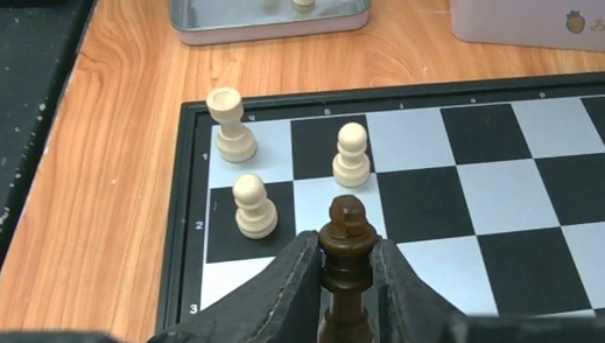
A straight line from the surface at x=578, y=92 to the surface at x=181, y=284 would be 20.5 cm long.
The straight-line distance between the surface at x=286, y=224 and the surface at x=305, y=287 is 8.1 cm.
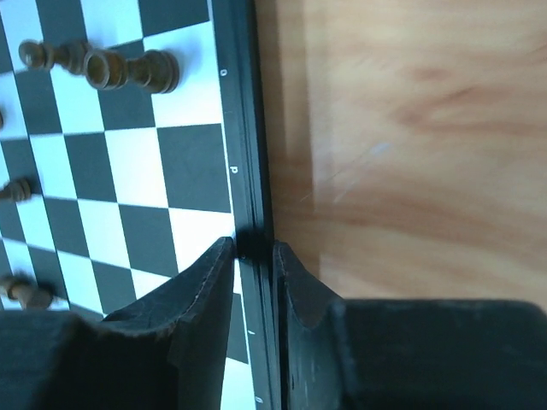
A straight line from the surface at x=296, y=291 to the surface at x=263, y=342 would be 9.3 cm long.
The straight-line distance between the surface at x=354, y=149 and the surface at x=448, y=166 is 3.2 cm.
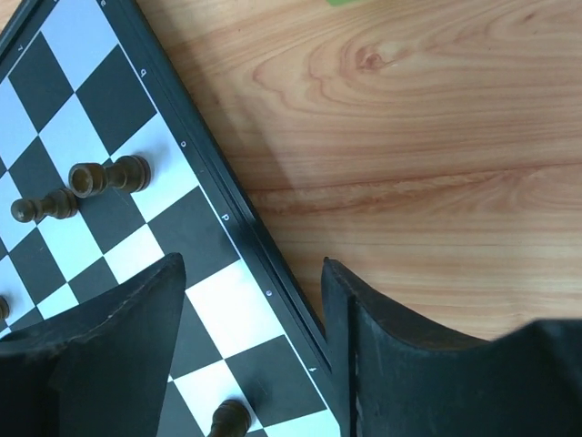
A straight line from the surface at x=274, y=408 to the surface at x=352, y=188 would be 10.2 cm long.
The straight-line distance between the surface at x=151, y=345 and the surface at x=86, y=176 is 8.0 cm.
